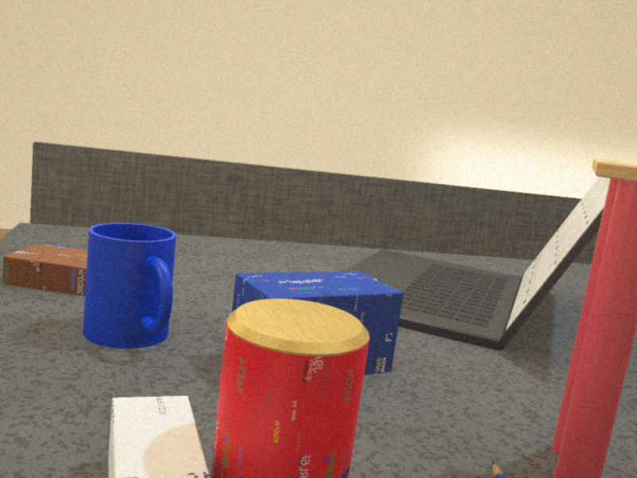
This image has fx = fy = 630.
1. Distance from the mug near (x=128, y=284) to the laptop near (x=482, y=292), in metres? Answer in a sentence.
The estimated distance from the mug near (x=128, y=284) to the laptop near (x=482, y=292) is 0.478m.
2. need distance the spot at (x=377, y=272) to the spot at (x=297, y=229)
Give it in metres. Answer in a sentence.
The spot at (x=377, y=272) and the spot at (x=297, y=229) are 0.360m apart.
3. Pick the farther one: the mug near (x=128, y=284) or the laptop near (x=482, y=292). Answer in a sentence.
Between the mug near (x=128, y=284) and the laptop near (x=482, y=292), the object deeper in the scene is the laptop.
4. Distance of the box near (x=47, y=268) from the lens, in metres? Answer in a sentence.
The box near (x=47, y=268) has a depth from the camera of 0.651m.
